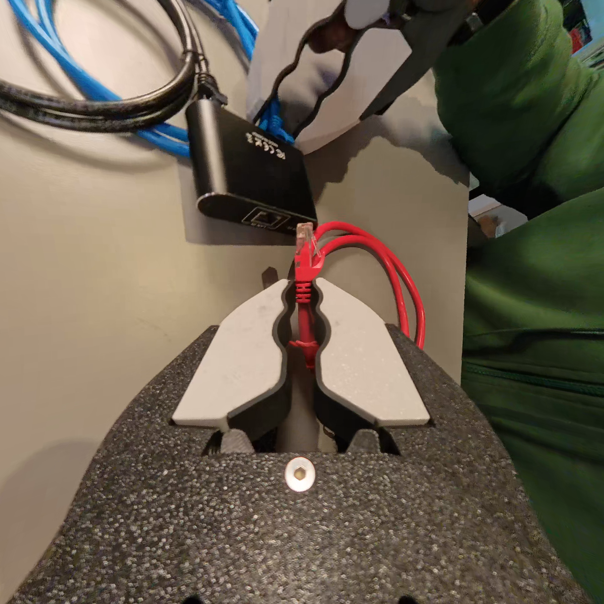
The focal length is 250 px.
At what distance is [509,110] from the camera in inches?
10.28

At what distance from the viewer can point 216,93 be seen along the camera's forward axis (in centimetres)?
13.7

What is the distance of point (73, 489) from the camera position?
0.097 m

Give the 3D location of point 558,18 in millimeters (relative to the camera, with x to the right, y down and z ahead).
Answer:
(220, -243, 217)

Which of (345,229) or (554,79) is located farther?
(554,79)

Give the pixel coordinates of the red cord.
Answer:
(304, 271)

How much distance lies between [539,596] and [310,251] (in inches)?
4.48

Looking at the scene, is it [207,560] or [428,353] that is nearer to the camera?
[207,560]

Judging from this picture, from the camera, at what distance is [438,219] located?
0.285 m

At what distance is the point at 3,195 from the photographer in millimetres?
104

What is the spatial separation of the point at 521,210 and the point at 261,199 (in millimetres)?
419

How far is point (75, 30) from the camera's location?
0.425ft

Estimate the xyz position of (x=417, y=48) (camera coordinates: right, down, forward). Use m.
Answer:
(0.065, -0.142, 0.142)

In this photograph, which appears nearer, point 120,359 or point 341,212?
point 120,359

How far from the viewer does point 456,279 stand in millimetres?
280

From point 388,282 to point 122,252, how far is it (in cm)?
18.8

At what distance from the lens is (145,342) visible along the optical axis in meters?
0.119
